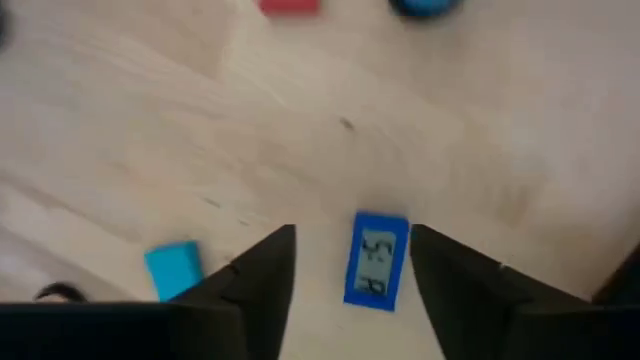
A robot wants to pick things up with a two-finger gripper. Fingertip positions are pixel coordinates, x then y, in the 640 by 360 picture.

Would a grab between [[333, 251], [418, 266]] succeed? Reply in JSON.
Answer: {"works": true}

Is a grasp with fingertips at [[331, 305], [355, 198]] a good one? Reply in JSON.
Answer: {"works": false, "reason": "slips"}

